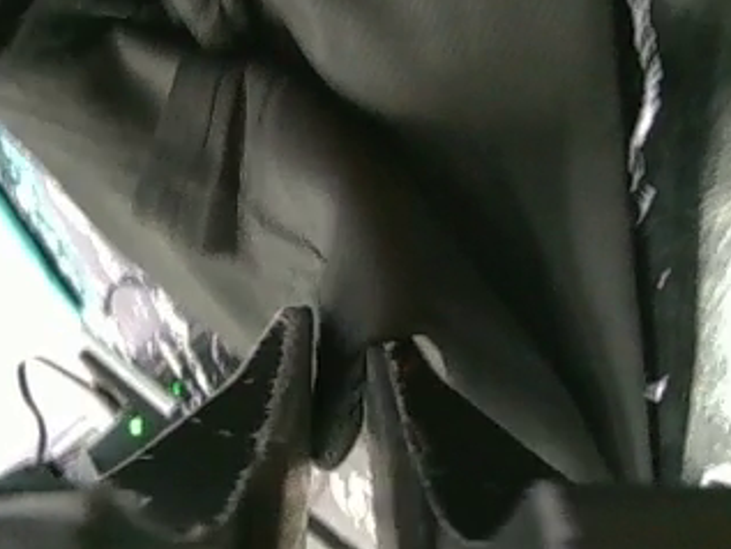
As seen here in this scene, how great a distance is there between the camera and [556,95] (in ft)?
0.475

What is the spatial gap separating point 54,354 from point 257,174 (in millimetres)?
647

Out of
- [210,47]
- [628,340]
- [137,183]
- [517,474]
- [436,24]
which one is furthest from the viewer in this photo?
[137,183]

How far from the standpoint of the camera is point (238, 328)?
265 millimetres

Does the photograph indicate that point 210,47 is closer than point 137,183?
Yes

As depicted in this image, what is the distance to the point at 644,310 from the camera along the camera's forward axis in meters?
0.179

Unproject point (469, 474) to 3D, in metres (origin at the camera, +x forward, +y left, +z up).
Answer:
(0.081, -0.009, -0.017)

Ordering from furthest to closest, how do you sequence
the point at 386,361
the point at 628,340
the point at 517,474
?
the point at 628,340
the point at 386,361
the point at 517,474

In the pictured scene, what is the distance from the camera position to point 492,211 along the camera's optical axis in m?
0.173

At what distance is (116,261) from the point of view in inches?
18.34

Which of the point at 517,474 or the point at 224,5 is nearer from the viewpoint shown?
the point at 517,474

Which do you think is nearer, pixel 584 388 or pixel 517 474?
pixel 517 474

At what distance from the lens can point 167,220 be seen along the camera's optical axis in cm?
22.8

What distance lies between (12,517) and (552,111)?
127 millimetres

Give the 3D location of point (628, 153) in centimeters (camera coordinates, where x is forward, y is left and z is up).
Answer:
(15.0, -4.4, 2.0)

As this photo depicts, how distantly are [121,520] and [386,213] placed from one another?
5.33 inches

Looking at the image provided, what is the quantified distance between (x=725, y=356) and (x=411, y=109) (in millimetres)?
75

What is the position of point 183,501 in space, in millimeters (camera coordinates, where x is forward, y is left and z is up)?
(74, 15, -18)

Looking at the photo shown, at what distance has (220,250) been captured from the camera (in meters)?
0.225

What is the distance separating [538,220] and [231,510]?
0.114 meters

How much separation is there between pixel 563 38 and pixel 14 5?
0.456ft

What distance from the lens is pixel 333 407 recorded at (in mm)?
134

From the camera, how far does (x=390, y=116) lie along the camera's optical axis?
0.565 ft
